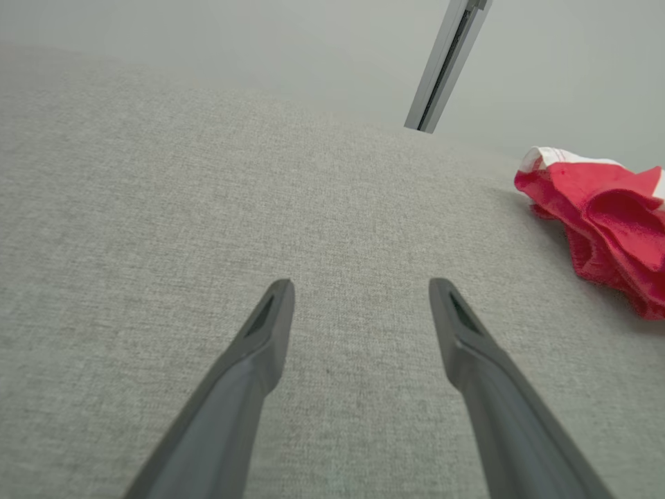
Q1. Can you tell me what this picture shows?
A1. Two gray gripper fingers reach over a gray fabric-like surface, with a crumpled red and white cloth item off to the right.

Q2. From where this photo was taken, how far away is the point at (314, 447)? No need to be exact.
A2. around 0.12 meters

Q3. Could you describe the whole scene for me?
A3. A plain gray, woven-looking surface fills most of the view, with a pale background behind it and a metallic-looking post rising near the top. A crumpled red and white piece of cloth lies at the right edge, partly out of frame. Two gray gripper fingers stand open in the foreground.

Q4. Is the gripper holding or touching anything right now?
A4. No, its fingers are open and there is nothing between them.

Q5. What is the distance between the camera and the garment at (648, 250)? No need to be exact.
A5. around 0.18 meters

